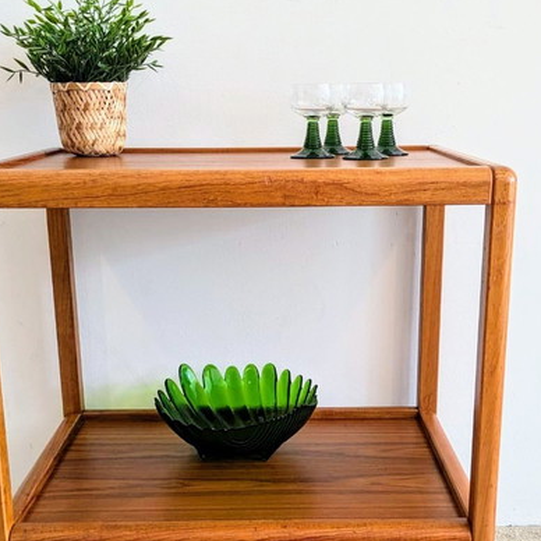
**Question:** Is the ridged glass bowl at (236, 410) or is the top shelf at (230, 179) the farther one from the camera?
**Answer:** The ridged glass bowl.

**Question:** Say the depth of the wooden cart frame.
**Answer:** 1.50 m.

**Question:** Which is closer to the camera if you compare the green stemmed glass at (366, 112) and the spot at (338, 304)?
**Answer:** The green stemmed glass at (366, 112).

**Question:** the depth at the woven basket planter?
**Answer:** 1.51 m.

